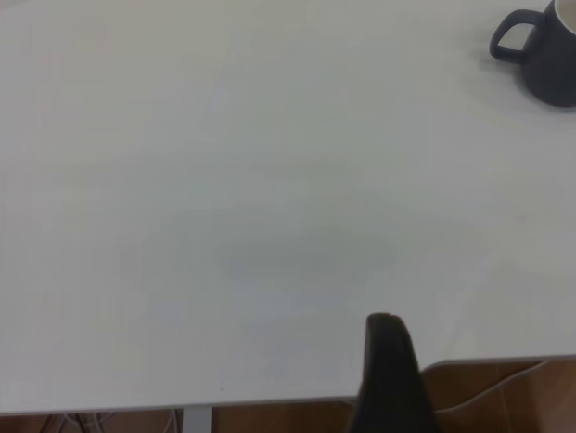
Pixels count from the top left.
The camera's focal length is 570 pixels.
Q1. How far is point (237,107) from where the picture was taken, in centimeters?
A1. I'd say 56.8 centimeters.

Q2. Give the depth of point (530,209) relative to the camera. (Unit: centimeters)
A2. Its depth is about 50.5 centimeters.

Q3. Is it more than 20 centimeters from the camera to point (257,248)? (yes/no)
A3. yes

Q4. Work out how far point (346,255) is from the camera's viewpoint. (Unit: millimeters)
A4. Somewhere near 491 millimeters.

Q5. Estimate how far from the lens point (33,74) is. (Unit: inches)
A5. The camera is 23.4 inches from point (33,74).

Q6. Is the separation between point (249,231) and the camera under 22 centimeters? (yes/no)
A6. no

